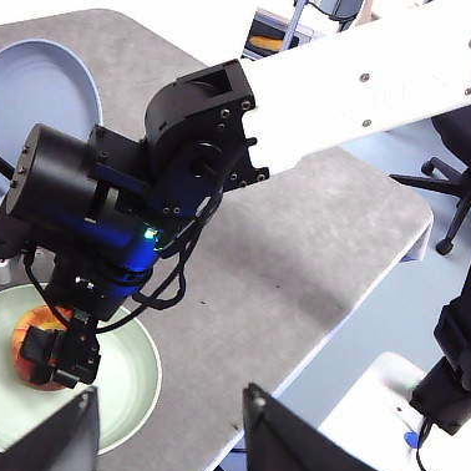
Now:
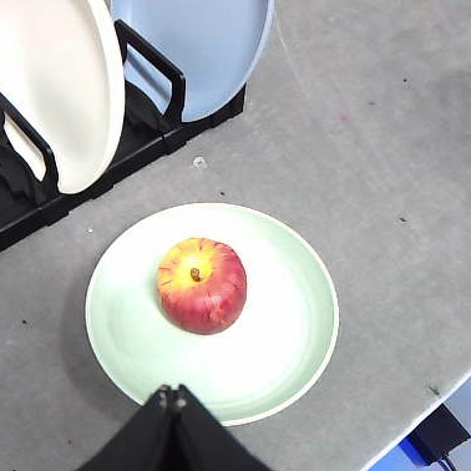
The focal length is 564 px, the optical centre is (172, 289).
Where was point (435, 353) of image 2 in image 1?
[232, 398]
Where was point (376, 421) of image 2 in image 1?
[194, 452]
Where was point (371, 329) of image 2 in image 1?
[185, 382]
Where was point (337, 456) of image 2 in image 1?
out of view
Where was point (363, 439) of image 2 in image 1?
[184, 467]
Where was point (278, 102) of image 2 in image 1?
hidden
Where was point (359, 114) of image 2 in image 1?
hidden
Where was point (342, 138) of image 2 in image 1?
hidden
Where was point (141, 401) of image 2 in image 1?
out of view
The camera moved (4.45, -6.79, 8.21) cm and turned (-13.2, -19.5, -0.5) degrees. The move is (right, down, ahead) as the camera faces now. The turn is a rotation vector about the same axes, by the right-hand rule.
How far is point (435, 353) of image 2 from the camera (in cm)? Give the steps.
Same point in image 1: (232, 398)
Lens distortion: small
With the camera's turn undone = (232, 398) rotated by (13.2, 19.5, 0.5) degrees = (439, 271)
Parallax in y = 271 − 353 = -82 px
Pixels from centre = 271 − 289 = -18 px
Depth = (focal length × move down − pixels from centre × move ahead) / parallax = (564 × (-6.79) − (-18) × 8.21) / (-82) = (-3829.56 − (-147.78)) / (-82) = -3681.78 / (-82) = 44.9 cm
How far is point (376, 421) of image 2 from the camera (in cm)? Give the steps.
Same point in image 1: (194, 452)
Lens distortion: small
With the camera's turn undone = (194, 452) rotated by (13.2, 19.5, 0.5) degrees = (392, 324)
Parallax in y = 324 − 421 = -97 px
Pixels from centre = 324 − 289 = 35 px
Depth = (focal length × move down − pixels from centre × move ahead) / parallax = (564 × (-6.79) − 35 × 8.21) / (-97) = (-3829.56 − 287.35) / (-97) = -4116.91 / (-97) = 42.4 cm
